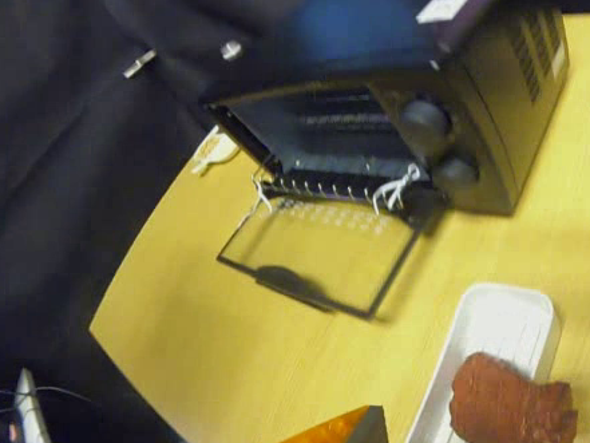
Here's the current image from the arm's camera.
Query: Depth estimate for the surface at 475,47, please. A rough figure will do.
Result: roughly 10 in
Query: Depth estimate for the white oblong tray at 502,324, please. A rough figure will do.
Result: roughly 11 in
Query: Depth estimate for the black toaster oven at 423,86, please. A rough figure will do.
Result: roughly 11 in
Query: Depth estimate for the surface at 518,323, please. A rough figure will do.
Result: roughly 10 in
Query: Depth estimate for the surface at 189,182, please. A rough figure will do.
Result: roughly 35 in
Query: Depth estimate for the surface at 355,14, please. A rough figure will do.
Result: roughly 15 in
